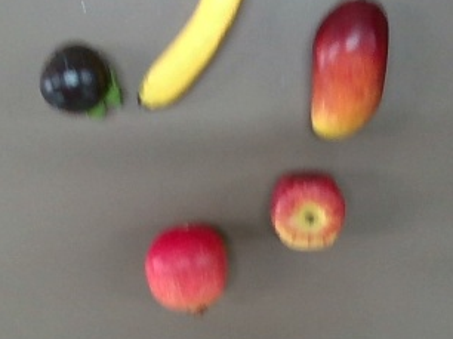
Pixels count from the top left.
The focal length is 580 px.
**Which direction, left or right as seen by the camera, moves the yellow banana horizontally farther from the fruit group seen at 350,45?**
left

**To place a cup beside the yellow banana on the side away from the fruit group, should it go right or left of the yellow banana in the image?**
left

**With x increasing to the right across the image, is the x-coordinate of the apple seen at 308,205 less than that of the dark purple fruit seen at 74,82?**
no

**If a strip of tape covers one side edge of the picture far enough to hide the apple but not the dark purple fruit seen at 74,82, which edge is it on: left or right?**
right

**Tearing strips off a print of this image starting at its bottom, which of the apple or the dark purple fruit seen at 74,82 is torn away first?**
the apple

